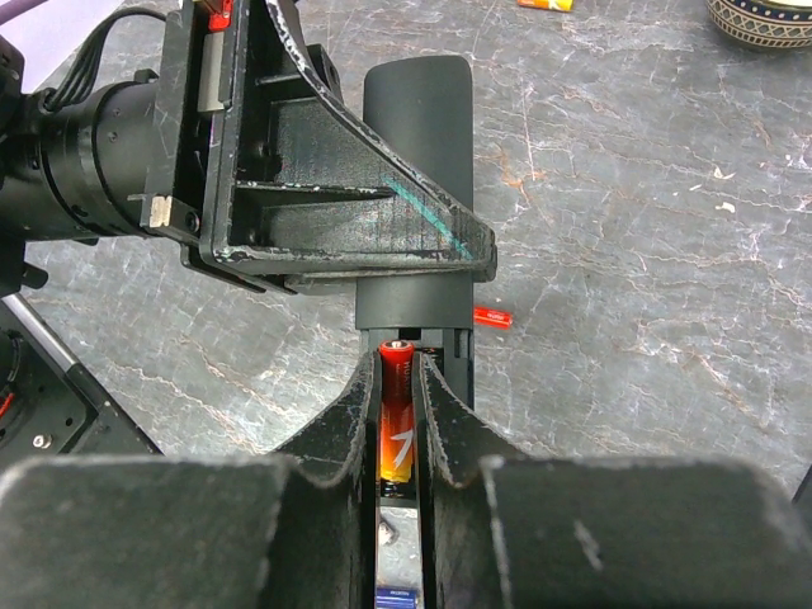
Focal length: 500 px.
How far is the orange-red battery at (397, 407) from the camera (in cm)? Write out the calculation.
Actual size ≈ 4.4 cm
Endpoints: (397, 340), (397, 482)
Size in pixels = 482 - 340 = 142 px
Distance = focal length · actual size / size in pixels = 500 · 4.4 / 142 = 15.5 cm
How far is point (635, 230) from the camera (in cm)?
31.9
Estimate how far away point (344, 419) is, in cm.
9.6
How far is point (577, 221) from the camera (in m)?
0.33
